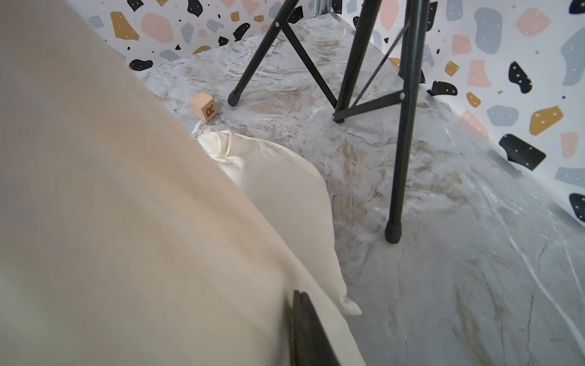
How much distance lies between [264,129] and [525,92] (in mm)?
372

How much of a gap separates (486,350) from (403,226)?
130mm

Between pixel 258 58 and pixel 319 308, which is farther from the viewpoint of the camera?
pixel 258 58

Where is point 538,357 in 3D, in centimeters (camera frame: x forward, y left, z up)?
(22.6, -24.1, -15.9)

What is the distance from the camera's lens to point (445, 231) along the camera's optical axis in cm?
28.4

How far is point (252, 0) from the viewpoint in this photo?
1.647ft

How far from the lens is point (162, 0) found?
0.429 m

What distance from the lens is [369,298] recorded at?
0.247 meters

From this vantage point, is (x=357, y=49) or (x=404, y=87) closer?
(x=404, y=87)

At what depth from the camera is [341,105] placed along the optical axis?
13.15 inches

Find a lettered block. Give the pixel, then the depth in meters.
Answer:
(204, 106), 0.346 meters

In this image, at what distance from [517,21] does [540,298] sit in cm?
31.5

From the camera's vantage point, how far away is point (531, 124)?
0.319 m

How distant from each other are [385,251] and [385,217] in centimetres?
4.2

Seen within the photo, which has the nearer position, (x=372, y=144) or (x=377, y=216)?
(x=377, y=216)

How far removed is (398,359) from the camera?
8.77 inches

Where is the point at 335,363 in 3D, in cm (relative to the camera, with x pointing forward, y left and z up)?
(6.0, -1.1, -4.5)

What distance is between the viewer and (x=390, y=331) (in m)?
0.233
